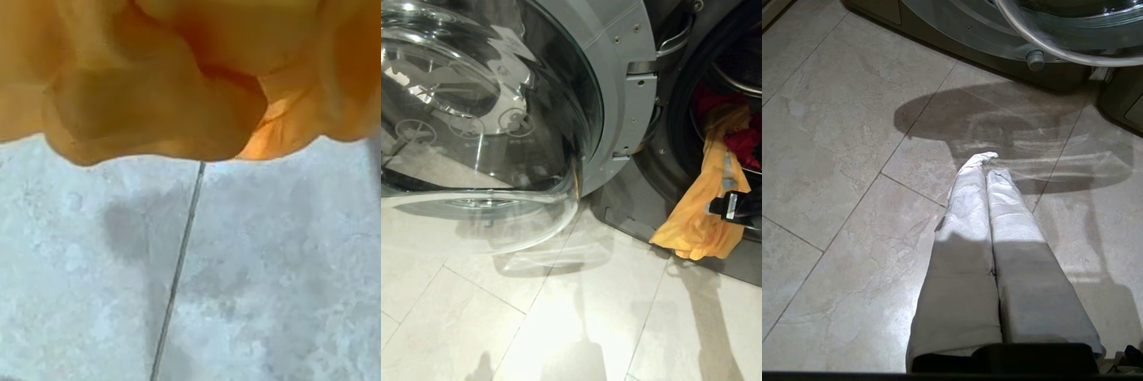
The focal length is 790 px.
The depth of the spot at [324, 376] is 59.7 cm.
Relative to the camera, the spot at [255, 277] sits at a depth of 57.8 cm.
The distance from the camera to the spot at [305, 359] comes out to 59.4 cm.
